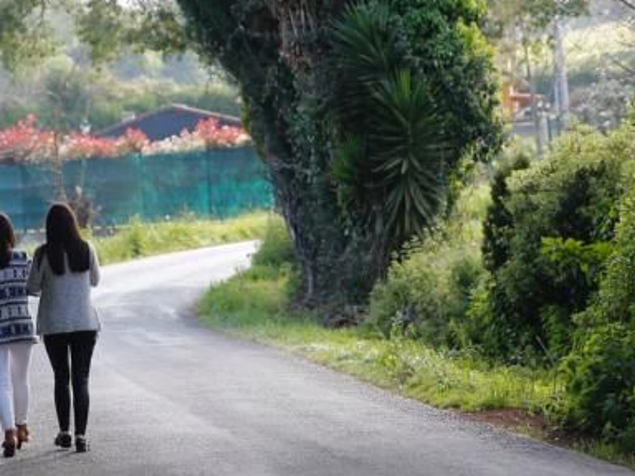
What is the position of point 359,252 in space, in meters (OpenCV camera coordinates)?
(0.65, 0.22, 27.80)

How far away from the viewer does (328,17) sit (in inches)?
1090

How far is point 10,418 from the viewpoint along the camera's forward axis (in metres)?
13.8

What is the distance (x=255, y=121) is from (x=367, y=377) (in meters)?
10.8

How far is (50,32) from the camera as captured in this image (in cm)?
4107

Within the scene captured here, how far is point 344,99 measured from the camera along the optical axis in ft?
88.5

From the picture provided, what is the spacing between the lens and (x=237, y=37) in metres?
29.3

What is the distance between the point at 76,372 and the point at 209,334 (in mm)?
13576

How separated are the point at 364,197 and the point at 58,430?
41.8ft

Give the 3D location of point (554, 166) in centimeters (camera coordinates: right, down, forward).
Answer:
(281, -85, 2132)

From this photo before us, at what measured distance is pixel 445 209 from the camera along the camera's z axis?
27179mm

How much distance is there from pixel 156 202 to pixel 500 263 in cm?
3729

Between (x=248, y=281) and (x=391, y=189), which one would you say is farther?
(x=248, y=281)

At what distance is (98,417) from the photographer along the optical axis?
1628cm

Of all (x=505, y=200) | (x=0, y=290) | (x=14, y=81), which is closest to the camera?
(x=0, y=290)

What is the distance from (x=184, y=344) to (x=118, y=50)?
17966 millimetres

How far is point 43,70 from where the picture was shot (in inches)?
2851

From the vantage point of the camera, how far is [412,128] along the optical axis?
26.3 m

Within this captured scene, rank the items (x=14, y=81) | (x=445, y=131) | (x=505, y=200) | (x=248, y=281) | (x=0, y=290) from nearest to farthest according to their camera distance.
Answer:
(x=0, y=290)
(x=505, y=200)
(x=445, y=131)
(x=248, y=281)
(x=14, y=81)

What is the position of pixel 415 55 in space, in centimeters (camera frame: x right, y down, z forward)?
(145, -270, 2647)

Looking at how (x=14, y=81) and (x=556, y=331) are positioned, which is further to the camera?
(x=14, y=81)

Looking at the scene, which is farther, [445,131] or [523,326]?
[445,131]

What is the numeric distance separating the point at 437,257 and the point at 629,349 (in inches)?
437
